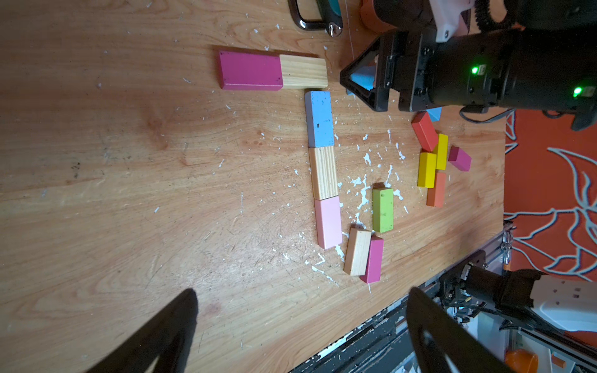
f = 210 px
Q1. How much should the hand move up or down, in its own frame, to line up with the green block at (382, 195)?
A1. 7.0 centimeters down

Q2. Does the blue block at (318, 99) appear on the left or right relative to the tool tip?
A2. right

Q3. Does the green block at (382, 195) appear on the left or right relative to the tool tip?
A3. right

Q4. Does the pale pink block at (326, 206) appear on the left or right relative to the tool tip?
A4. right

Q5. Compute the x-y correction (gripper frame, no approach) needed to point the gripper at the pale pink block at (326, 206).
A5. 3.1 centimeters right, 5.6 centimeters down

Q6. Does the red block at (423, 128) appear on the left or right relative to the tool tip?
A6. right

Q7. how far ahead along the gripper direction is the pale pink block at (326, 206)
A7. approximately 15.6 centimeters

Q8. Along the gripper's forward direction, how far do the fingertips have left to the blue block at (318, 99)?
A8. approximately 19.5 centimeters

